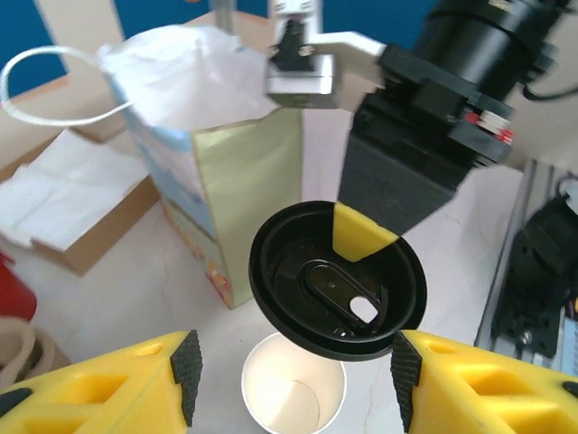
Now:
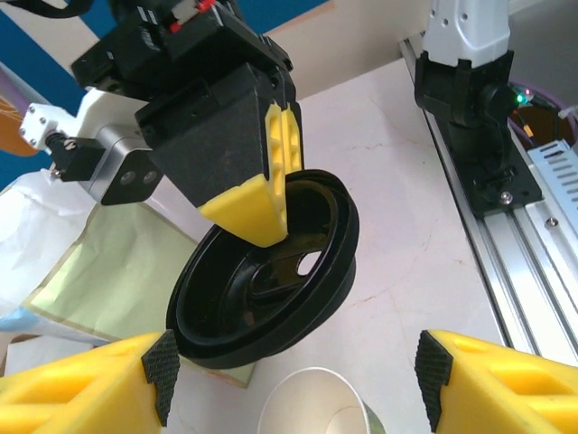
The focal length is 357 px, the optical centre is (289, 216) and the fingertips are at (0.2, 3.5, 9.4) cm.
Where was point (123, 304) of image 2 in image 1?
[233, 185]
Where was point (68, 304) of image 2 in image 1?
[211, 156]
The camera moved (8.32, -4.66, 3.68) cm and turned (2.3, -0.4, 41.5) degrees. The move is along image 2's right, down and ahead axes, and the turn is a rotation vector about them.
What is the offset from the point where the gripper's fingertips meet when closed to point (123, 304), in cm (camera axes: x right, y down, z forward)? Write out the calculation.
In image 1: (233, 185)
Lens distortion: small
Corrected for the turn = (233, 185) rotated by (-2.3, 0.4, -41.5) degrees = (234, 242)
Disparity in x = 234 − 123 = 111 px
Pixels from centre = 234 − 289 = -55 px
Depth = (focal length × move right − pixels from centre × move ahead) ÷ disparity = (357 × 8.32 − (-55) × 3.68) ÷ 111 = (2970.24 − (-202.4)) ÷ 111 = 3172.64 ÷ 111 = 28.6 cm
Right of the camera ≈ -13.5 cm
Down from the camera ≈ 7.1 cm
Offset = (right, down, depth) − fingertips = (-13.5, 7.1, 28.6) − (0.2, 3.5, 9.4) = (-13.7, 3.6, 19.2) cm
Between the fingers? no
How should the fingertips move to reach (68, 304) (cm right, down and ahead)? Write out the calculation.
In image 1: (211, 156)
Lens distortion: small
Corrected for the turn = (211, 156) rotated by (-2.3, 0.4, -41.5) degrees = (198, 235)
Disparity in x = 198 − 68 = 130 px
Pixels from centre = 198 − 289 = -91 px
Depth = (focal length × move right − pixels from centre × move ahead) ÷ disparity = (357 × 8.32 − (-91) × 3.68) ÷ 130 = (2970.24 − (-334.88)) ÷ 130 = 3305.12 ÷ 130 = 25.4 cm
Right of the camera ≈ -16.0 cm
Down from the camera ≈ 6.3 cm
Offset = (right, down, depth) − fingertips = (-16.0, 6.3, 25.4) − (0.2, 3.5, 9.4) = (-16.2, 2.8, 16.0) cm
Between the fingers? no
